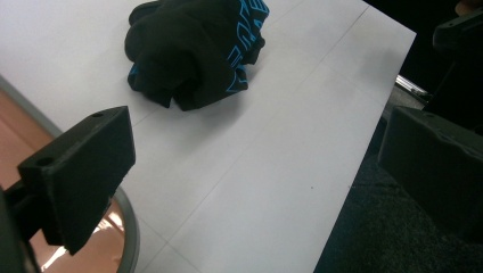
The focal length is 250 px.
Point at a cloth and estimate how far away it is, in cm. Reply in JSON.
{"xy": [195, 51], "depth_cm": 18.4}
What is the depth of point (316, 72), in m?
0.339
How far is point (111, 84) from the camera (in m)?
0.241
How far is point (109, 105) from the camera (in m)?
0.230
